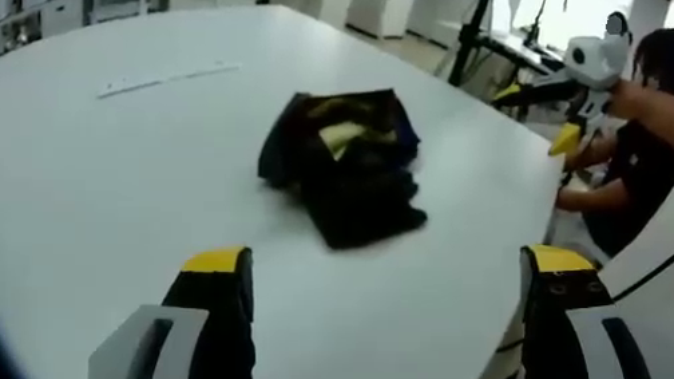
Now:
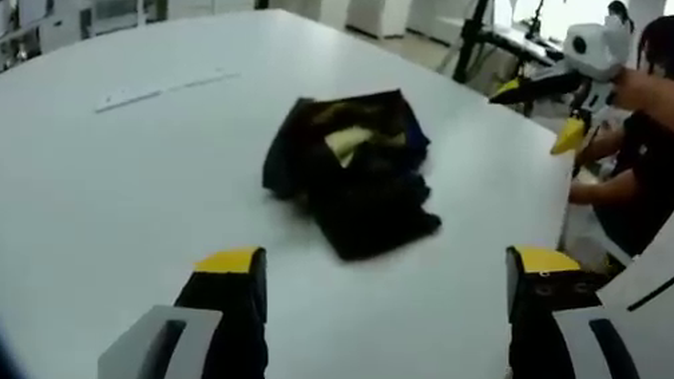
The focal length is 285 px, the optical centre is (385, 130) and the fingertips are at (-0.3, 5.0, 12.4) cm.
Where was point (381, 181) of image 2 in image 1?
[372, 175]
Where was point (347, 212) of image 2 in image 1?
[338, 203]
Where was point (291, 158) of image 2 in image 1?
[286, 150]
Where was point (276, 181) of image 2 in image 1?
[271, 171]
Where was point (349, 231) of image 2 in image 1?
[340, 222]
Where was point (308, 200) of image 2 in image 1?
[301, 189]
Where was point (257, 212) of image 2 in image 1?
[251, 200]
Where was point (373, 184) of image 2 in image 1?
[364, 177]
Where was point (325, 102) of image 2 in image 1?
[321, 97]
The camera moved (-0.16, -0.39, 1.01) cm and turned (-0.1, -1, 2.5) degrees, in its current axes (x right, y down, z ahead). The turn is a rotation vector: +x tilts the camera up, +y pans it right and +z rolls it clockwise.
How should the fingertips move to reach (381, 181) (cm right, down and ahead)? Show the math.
Same point in image 1: (372, 175)
Lens distortion: small
Corrected for the turn = (372, 175) rotated by (0.1, 1, -2.5) degrees = (379, 175)
Shift in y = 175 − 181 = -6 px, too small to triangulate
Estimated depth ≈ 25.9 cm
Right of the camera = (x − centre x) × depth ÷ focal length = (381 − 385) × 25.9 ÷ 285 = -0.4 cm
Down from the camera = (y − centre y) × depth ÷ focal length = (181 − 130) × 25.9 ÷ 285 = 4.6 cm
Offset = (right, down, depth) − fingertips = (-0.4, 4.6, 25.9) − (-0.3, 5.0, 12.4) = (-0.1, -0.4, 13.5) cm
If I closed now, would that point be between the fingertips? no
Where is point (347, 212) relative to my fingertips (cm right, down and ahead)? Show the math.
Same point in image 1: (338, 203)
Lens distortion: small
Corrected for the turn = (338, 203) rotated by (0.1, 1, -2.5) degrees = (346, 204)
Shift in y = 204 − 212 = -8 px, too small to triangulate
Estimated depth ≈ 23.7 cm
Right of the camera ≈ -3.3 cm
Down from the camera ≈ 7.0 cm
Offset = (right, down, depth) − fingertips = (-3.3, 7.0, 23.7) − (-0.3, 5.0, 12.4) = (-3.0, 2.0, 11.3) cm
If I closed now, would that point be between the fingertips? no
